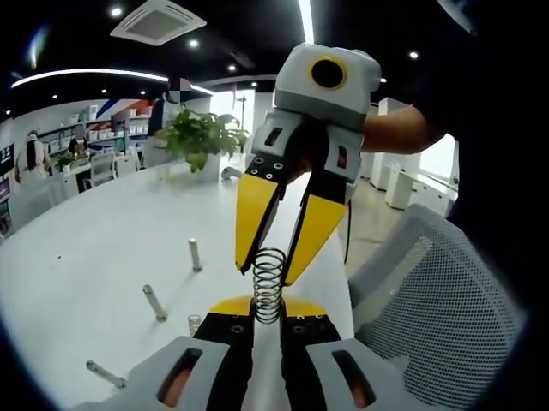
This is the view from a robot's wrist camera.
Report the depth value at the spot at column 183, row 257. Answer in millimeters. 290 millimeters.
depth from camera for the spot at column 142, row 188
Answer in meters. 0.635 meters.
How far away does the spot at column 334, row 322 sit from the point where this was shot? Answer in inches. 7.6 inches.
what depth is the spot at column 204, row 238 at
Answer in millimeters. 352 millimeters.
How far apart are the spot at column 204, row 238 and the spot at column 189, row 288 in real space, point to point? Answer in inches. 5.4 inches.
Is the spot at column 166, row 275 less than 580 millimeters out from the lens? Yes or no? Yes.
